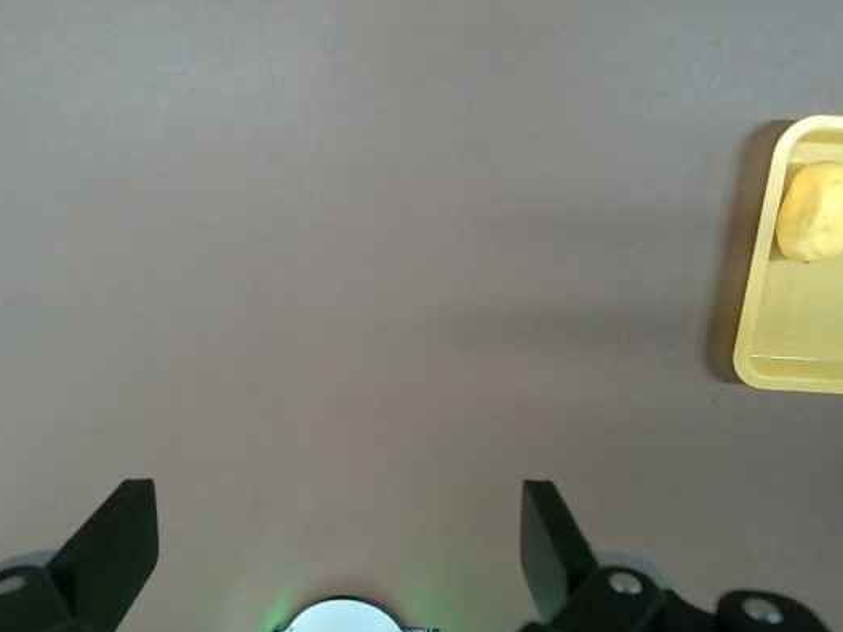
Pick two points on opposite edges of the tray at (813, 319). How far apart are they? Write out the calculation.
Physical size ≈ 26.4 cm
Edges: (810, 117), (810, 391)
Size in pixels = 391 - 117 = 274 px
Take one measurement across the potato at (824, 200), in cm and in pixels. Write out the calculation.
Physical size ≈ 9.2 cm
Edges: (805, 261), (837, 163)
Size in pixels = sqrt((837 - 805)^2 + (261 - 163)^2) = 103 px
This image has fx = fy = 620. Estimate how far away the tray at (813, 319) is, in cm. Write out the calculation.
Depth = focal length * physical size / size in pixels = 620 * 26.4 / 274 = 59.7 cm
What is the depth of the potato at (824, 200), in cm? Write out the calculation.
Depth = focal length * physical size / size in pixels = 620 * 9.2 / 103 = 55.4 cm
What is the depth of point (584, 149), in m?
0.58
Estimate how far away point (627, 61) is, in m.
0.56
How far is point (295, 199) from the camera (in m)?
0.61
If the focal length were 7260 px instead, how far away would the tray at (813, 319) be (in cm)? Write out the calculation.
Depth = focal length * physical size / size in pixels = 7260 * 26.4 / 274 = 699.5 cm
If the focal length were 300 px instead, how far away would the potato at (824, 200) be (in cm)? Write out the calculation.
Depth = focal length * physical size / size in pixels = 300 * 9.2 / 103 = 26.8 cm
